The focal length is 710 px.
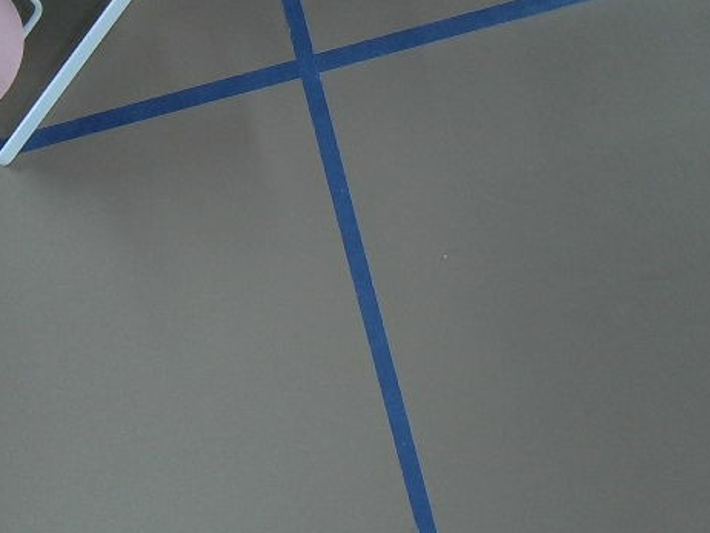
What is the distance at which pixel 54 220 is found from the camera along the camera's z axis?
0.38 meters

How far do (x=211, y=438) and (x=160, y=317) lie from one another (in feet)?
0.23

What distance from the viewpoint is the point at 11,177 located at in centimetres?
37.8

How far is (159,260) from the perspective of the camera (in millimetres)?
378

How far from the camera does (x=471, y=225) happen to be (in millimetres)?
378

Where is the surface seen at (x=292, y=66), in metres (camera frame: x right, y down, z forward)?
(-0.033, -0.105, 0.378)

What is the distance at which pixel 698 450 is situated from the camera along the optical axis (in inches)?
14.91

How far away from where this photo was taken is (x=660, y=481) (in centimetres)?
37.9

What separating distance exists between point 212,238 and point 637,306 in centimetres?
22.5

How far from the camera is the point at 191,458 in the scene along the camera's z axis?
37.9 cm

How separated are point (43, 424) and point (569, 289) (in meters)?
0.29

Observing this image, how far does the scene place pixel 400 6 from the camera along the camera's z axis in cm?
37.8

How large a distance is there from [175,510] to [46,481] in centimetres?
7.2

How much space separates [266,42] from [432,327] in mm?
174

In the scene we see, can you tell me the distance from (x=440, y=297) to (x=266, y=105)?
5.38 inches

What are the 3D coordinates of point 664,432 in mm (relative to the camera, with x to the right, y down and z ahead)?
(162, 87, 379)

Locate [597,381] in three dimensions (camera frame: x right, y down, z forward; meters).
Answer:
(0.127, 0.061, 0.379)

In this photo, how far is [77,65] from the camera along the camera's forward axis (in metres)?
0.38
